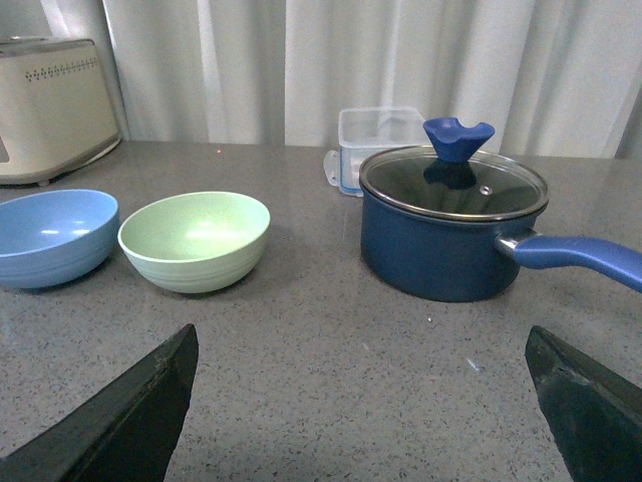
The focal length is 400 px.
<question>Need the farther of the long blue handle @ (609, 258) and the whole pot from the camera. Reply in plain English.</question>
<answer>That would be the whole pot.</answer>
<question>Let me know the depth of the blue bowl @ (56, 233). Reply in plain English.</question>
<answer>Close to 41.6 centimeters.</answer>
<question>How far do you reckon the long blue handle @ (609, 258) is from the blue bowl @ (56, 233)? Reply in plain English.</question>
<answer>It's about 48.8 centimeters.</answer>
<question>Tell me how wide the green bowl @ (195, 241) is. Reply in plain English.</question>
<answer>I'd estimate 12.2 centimeters.</answer>
